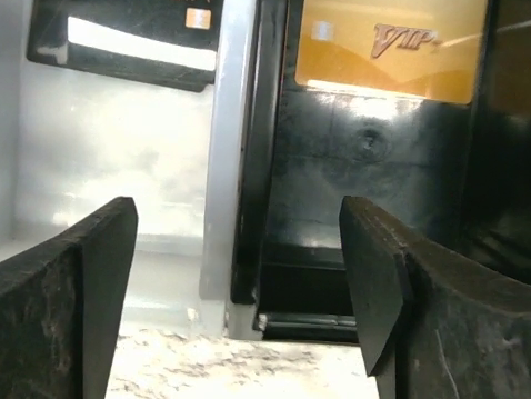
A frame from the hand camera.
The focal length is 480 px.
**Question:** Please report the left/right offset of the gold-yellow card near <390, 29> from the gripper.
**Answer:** With respect to the gripper tips, the lateral displacement of the gold-yellow card near <390, 29> is 7.0 cm to the right.

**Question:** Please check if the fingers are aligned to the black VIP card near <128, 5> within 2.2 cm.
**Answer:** no

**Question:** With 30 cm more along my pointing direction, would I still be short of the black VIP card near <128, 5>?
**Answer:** no

